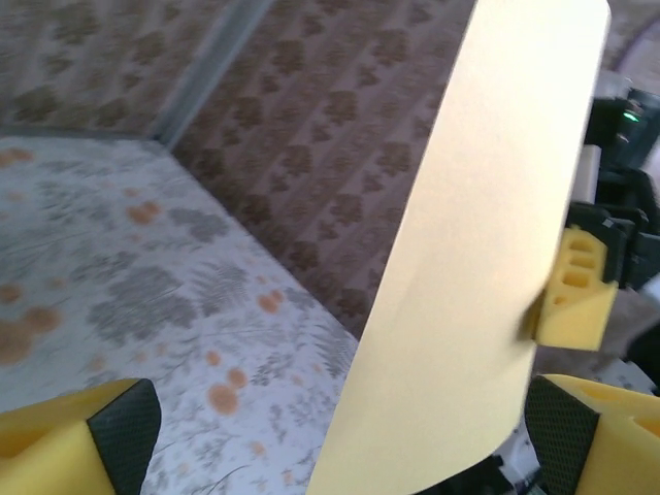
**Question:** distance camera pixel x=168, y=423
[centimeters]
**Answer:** About 39.7 centimeters from the camera.

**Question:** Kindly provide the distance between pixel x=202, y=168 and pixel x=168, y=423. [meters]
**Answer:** ~0.599 meters

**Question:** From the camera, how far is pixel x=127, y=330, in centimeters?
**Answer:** It's 44.3 centimeters away.

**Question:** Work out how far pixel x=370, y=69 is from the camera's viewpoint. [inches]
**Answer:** The depth is 28.9 inches.

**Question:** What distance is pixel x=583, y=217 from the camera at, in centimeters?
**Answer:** I'd estimate 19.8 centimeters.

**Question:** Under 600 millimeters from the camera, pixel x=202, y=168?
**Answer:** No.

